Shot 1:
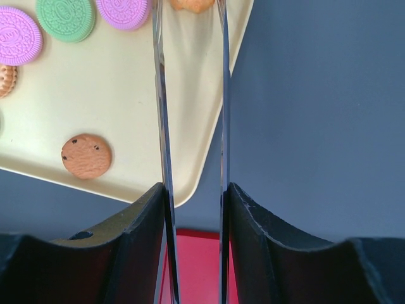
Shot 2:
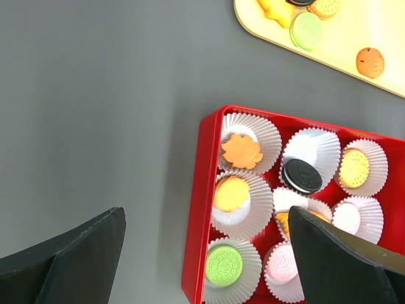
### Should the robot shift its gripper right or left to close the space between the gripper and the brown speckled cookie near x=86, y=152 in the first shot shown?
Left

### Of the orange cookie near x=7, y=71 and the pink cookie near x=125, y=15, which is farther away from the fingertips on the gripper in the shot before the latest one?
The orange cookie

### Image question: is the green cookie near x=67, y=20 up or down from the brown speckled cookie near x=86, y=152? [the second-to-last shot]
Up

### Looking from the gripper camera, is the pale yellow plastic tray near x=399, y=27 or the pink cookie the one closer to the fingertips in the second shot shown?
The pink cookie

